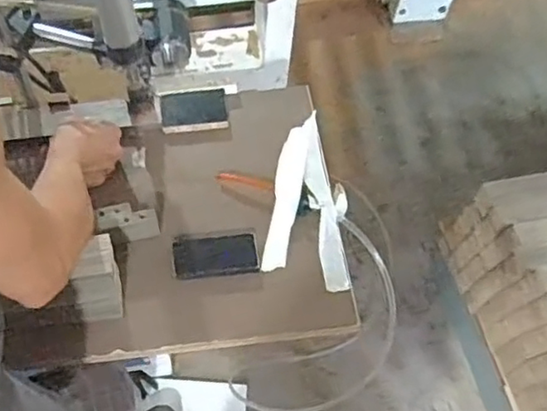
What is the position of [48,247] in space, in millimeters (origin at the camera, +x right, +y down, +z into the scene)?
(-179, 34, 483)

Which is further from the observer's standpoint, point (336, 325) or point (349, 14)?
point (349, 14)

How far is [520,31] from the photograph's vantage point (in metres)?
2.208

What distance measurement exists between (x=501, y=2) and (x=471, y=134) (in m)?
0.511

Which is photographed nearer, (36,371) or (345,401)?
(36,371)

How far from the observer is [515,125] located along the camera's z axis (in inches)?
78.64

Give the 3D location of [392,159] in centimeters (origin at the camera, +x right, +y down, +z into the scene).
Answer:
(34.5, -13.0, 192.8)

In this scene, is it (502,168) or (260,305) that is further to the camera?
(502,168)

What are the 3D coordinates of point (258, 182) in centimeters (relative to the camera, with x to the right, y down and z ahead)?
(-2.3, -3.0, 87.6)

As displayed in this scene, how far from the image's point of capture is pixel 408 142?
6.408 ft

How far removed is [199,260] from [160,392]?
0.881 metres

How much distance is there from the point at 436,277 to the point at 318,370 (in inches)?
17.15

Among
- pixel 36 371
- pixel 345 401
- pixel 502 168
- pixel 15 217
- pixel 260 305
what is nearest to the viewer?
pixel 15 217

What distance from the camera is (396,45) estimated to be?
214.0 cm

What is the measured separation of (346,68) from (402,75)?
0.183m

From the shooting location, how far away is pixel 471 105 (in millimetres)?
1991

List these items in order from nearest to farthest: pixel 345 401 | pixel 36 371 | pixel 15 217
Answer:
pixel 15 217 < pixel 36 371 < pixel 345 401

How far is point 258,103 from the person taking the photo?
94.1 cm

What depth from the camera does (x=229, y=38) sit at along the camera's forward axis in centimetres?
137.4

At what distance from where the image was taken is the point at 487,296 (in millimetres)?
1492

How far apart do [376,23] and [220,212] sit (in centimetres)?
145.5

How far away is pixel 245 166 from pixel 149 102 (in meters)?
0.169

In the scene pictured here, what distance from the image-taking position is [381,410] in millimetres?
1567
